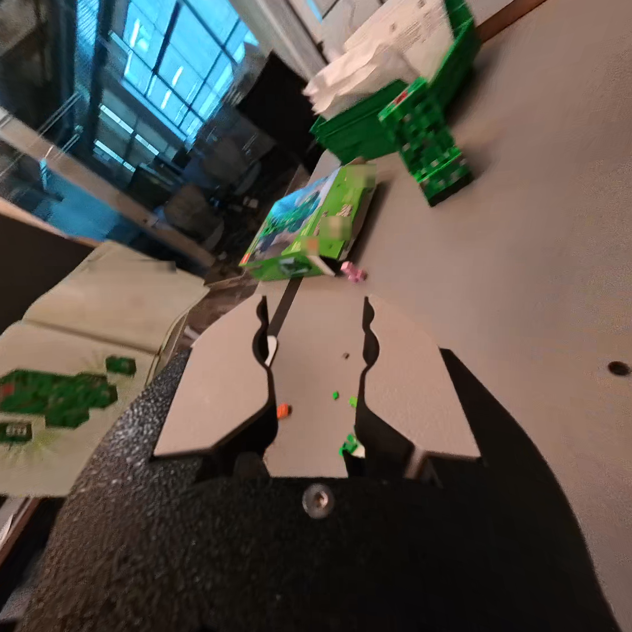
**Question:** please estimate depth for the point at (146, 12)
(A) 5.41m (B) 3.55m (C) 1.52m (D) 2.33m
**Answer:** (B) 3.55m

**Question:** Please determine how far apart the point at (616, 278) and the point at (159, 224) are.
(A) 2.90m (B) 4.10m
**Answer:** (B) 4.10m

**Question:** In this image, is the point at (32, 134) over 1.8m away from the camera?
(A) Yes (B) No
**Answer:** (A) Yes

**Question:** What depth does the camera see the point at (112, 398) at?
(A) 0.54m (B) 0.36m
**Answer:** (B) 0.36m

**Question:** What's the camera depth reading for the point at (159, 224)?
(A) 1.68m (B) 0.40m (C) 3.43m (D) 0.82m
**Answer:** (C) 3.43m

